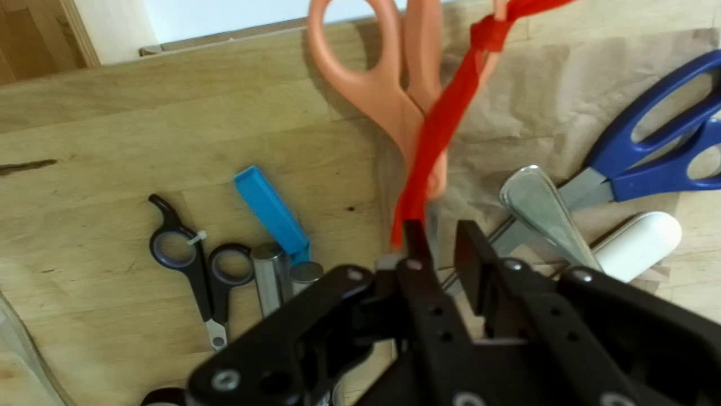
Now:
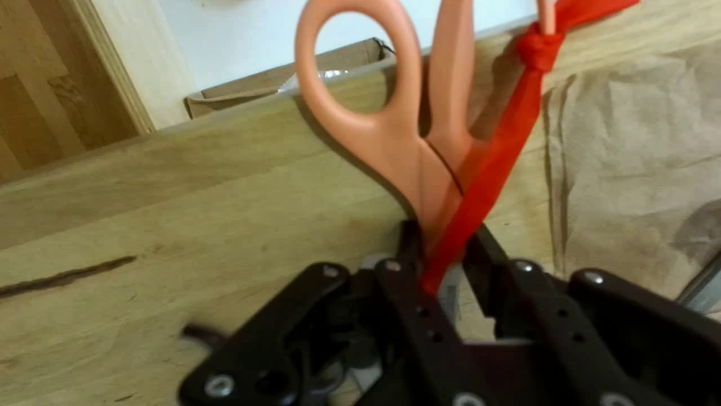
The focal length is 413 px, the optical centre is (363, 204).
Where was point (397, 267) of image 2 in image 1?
on the gripper
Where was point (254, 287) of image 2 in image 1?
[146, 196]
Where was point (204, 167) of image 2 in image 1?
[107, 98]
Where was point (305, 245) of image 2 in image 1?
[184, 168]
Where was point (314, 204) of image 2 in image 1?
[189, 137]
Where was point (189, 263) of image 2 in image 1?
[97, 170]
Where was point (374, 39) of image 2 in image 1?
hidden
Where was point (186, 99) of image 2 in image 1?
[141, 49]
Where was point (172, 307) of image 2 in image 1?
[84, 203]
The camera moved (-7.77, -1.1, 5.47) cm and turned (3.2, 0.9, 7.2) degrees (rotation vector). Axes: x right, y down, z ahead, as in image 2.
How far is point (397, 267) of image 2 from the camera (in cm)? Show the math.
Match in image 1: it moves with the camera, so can't triangulate
Depth by eye ≈ 12.6 cm
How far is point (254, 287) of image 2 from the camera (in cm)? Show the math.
Match in image 1: (146, 196)
Lens distortion: small
With the camera's turn undone = (146, 196) rotated by (-3.2, -0.9, -7.2) degrees = (139, 247)
Disparity in x = 139 - 254 = -115 px
Pixels from centre = 139 - 363 = -224 px
Depth = (focal length · move right - pixels from centre · move ahead) / disparity = (413 · (-7.77) - (-224) · 5.47) / (-115) = (-3209.01 - (-1225.28)) / (-115) = -1983.73 / (-115) = 17.2 cm
